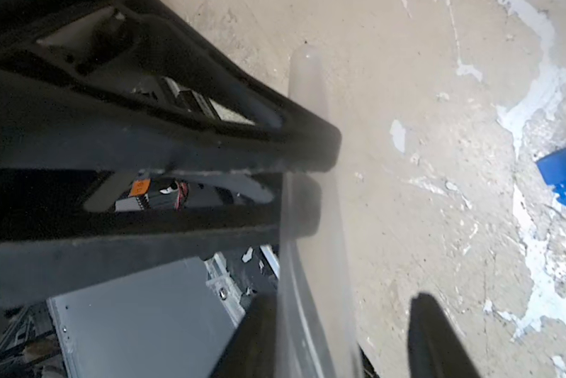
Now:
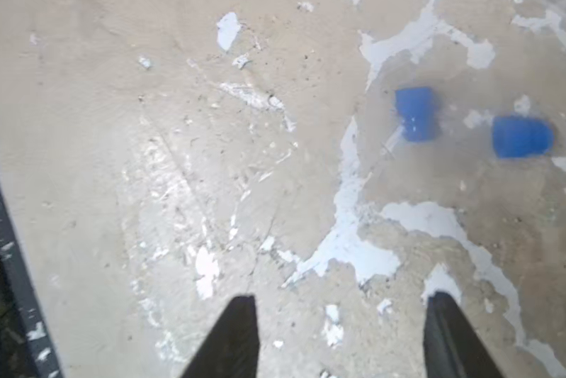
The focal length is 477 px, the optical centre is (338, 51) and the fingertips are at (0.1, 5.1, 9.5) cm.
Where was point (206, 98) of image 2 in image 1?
[403, 194]
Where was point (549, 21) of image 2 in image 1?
out of view
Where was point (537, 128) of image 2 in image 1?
out of view
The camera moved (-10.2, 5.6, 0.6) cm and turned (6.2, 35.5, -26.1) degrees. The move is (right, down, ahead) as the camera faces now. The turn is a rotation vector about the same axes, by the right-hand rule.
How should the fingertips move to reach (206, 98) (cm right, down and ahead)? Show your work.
Same point in image 1: (403, 194)
Lens distortion: small
Corrected for the turn = (403, 194) rotated by (-6.2, -35.5, 26.1) degrees = (-12, 222)
Parallax in x = -12 − 206 = -218 px
Pixels from centre = -12 − 338 = -350 px
Depth = (focal length × move right − pixels from centre × move ahead) / parallax = (477 × (-10.2) − (-350) × 0.6) / (-218) = (-4865.4 − (-210)) / (-218) = -4655.4 / (-218) = 21.4 cm
Right of the camera = (x − centre x) × depth / focal length = (206 − 338) × 21.4 / 477 = -5.9 cm
Down from the camera = (y − centre y) × depth / focal length = (98 − 51) × 21.4 / 477 = 2.1 cm
From the fingertips = (right, down, depth) − fingertips = (-5.9, 2.1, 21.4) − (0.1, 5.1, 9.5) = (-6.0, -3.0, 11.9) cm
Between the fingers? no
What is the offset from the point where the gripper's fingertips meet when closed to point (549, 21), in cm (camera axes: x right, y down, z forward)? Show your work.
Same point in image 1: out of view, so can't triangulate
Depth ≈ 21.3 cm
Right of the camera = (x − centre x) × depth / focal length = (549 − 338) × 21.3 / 477 = 9.4 cm
Down from the camera = (y − centre y) × depth / focal length = (21 − 51) × 21.3 / 477 = -1.3 cm
From the fingertips = (right, down, depth) − fingertips = (9.4, -1.3, 21.3) − (0.1, 5.1, 9.5) = (9.3, -6.4, 11.8) cm
Between the fingers? no
